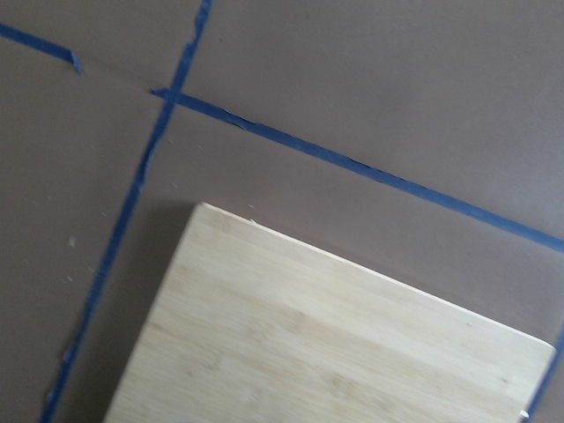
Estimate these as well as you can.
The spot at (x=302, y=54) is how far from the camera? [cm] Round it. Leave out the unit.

34

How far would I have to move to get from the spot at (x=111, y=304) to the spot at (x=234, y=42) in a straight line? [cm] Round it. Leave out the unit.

24

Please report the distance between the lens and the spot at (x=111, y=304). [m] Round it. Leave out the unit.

0.35

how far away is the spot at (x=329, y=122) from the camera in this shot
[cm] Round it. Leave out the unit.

35

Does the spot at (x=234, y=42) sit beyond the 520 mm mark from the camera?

nope

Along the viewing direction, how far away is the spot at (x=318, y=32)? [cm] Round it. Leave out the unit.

34

